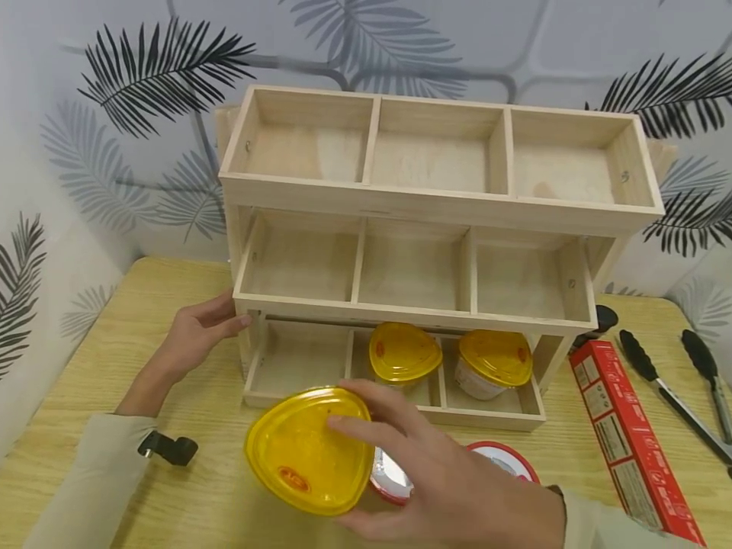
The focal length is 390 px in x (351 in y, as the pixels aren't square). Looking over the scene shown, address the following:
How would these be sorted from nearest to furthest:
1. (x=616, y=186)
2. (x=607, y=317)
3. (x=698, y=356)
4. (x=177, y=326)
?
(x=616, y=186) < (x=177, y=326) < (x=607, y=317) < (x=698, y=356)

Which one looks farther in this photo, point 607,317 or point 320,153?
point 607,317

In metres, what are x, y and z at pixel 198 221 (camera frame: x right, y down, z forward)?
(-0.276, -0.097, 0.639)

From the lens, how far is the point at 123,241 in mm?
682

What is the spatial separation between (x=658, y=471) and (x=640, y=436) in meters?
0.042

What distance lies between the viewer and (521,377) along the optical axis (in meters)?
0.493

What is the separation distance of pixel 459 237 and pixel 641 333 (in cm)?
41.5

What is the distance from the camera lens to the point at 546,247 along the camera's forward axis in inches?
20.15

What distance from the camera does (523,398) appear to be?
1.871 feet

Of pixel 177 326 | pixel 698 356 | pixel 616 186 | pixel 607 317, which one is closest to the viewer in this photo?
pixel 616 186

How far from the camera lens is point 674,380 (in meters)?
0.624

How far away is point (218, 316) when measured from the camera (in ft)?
1.661

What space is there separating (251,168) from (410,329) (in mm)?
289

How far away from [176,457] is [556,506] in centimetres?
39.0

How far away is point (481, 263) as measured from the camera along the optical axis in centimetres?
49.2

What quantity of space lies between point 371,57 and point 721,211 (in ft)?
1.822

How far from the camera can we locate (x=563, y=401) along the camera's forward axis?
1.893 feet

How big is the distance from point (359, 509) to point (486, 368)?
27.3cm

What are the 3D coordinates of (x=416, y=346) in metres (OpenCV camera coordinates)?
(0.064, 0.102, 0.502)

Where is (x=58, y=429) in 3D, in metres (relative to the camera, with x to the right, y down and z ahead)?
(-0.404, 0.225, 0.506)

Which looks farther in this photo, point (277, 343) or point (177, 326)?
point (277, 343)

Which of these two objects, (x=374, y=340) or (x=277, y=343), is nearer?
(x=374, y=340)

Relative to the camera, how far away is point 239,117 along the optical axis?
37.1 centimetres
